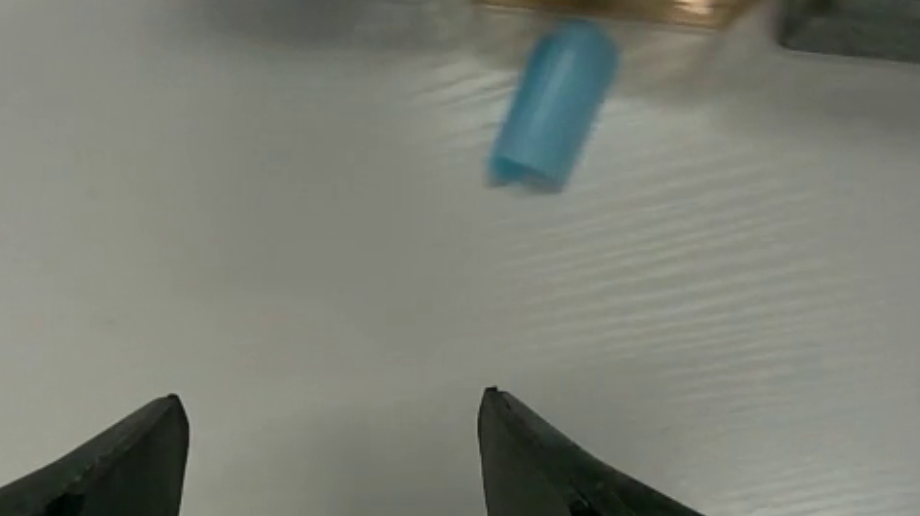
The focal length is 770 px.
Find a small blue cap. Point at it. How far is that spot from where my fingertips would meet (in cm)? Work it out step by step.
Where the fingertips would meet: pixel (331, 411), depth ~ 14.9 cm
Small blue cap: pixel (574, 63), depth ~ 21.1 cm
Ahead = object depth - fingertip depth = 21.1 - 14.9 = 6.2 cm
Right of the fingertips ~ 6.4 cm
Down from the fingertips ~ -8.7 cm
Straight-line distance = sqrt(ahead**2 + right**2 + down**2) = sqrt(6.2**2 + 6.4**2 + (-8.7)**2) = 12.5 cm
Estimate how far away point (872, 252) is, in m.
0.210
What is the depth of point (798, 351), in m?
0.216
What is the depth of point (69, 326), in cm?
27.3
